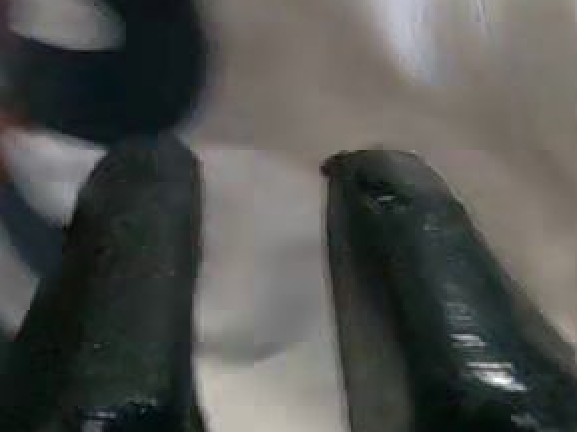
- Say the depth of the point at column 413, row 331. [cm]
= 6.7
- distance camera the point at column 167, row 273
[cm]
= 7.0
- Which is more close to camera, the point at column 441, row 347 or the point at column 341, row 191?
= point at column 441, row 347
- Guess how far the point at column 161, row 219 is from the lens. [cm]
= 7.6
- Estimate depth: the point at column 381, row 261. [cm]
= 7.4
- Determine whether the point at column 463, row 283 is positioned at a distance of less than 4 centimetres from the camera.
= No.
